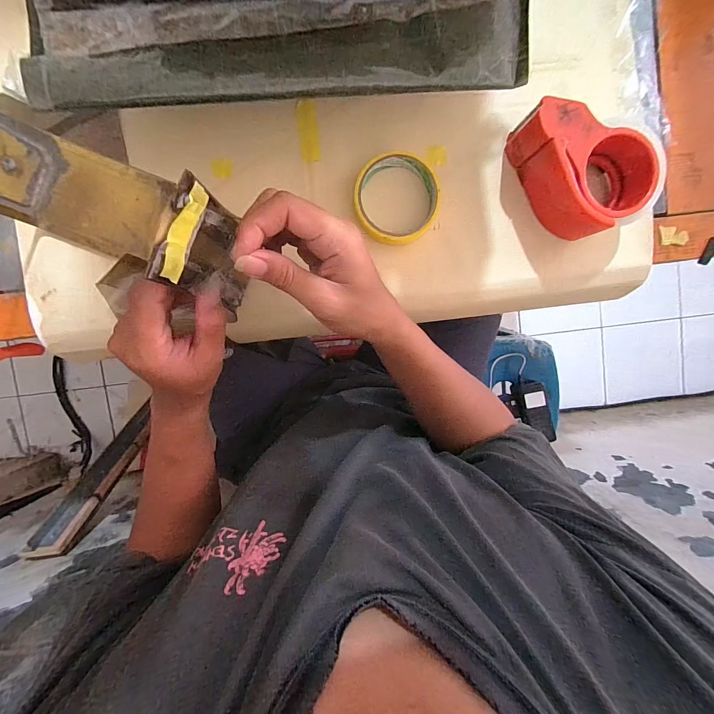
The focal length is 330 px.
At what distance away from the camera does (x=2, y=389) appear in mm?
1174

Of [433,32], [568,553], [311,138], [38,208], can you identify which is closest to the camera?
[38,208]

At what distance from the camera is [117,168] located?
0.180 m

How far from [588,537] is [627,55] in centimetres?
49.4

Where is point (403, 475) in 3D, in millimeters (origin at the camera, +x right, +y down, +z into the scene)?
(40, 103, 286)

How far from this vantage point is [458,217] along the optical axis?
36.5 cm

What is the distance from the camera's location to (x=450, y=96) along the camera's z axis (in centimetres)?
34.5

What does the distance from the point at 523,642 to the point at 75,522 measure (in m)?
0.912

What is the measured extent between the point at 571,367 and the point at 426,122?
4.141ft

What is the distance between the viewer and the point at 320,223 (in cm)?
21.7

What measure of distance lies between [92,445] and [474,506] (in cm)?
143.5

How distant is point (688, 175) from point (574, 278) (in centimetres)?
15.9

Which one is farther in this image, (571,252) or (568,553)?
(571,252)

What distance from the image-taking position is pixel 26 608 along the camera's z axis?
0.546 metres

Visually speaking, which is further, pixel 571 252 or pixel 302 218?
pixel 571 252

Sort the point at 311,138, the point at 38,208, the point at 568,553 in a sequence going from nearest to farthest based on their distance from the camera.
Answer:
the point at 38,208
the point at 568,553
the point at 311,138

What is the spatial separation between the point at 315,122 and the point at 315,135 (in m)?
0.013

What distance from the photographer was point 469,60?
0.850 feet

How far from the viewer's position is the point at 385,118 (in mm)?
352

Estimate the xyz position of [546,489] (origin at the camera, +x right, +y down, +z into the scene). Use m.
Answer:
(0.160, 0.112, 0.277)

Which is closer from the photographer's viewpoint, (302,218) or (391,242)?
(302,218)

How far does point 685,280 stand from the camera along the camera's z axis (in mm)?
1304

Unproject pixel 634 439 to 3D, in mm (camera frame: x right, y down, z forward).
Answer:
(744, 221, 880)
